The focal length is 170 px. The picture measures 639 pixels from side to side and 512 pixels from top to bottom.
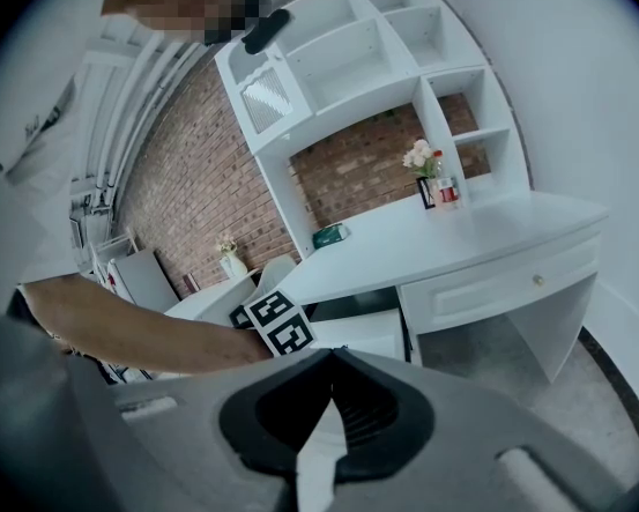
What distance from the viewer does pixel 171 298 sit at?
1785mm

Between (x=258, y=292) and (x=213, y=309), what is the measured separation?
0.293m

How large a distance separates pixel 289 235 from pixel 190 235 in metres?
1.068

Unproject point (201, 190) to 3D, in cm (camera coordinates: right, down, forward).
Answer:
(-94.9, -52.7, 121.2)

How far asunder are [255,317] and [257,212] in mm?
1057

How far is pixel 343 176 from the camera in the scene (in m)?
0.889

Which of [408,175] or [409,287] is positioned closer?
[409,287]

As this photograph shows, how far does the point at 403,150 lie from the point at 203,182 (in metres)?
1.401

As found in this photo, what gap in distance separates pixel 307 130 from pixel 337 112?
14.4cm

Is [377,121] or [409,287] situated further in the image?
[377,121]

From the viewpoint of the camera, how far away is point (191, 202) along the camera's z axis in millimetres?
1291

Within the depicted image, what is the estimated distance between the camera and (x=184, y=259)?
1.604 meters

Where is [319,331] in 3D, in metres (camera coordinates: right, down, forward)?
(-0.002, 0.229, 0.502)

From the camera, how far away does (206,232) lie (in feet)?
4.458

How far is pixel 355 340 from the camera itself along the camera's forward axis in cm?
45.8

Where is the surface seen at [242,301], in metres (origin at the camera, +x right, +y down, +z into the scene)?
(-0.514, 0.296, 1.084)

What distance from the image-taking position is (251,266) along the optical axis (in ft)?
4.362

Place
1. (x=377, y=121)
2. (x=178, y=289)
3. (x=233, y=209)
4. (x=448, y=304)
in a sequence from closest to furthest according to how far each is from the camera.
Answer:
(x=448, y=304) < (x=377, y=121) < (x=233, y=209) < (x=178, y=289)

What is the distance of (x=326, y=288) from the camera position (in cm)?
41.4

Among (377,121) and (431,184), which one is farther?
(377,121)

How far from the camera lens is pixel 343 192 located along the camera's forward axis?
0.921 m

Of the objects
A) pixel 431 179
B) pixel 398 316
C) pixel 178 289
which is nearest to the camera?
pixel 398 316

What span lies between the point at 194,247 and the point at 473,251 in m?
1.924
